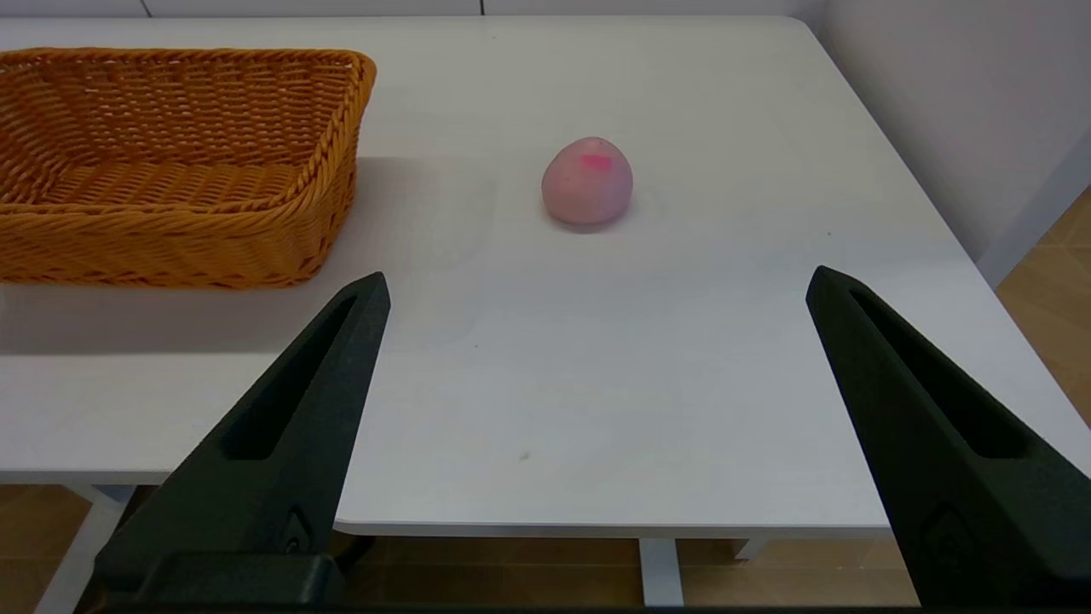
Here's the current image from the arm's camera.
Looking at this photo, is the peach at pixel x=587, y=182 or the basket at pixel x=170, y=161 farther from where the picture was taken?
The basket

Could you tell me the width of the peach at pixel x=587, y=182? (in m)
0.062 metres

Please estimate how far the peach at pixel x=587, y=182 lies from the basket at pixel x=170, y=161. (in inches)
13.1 inches

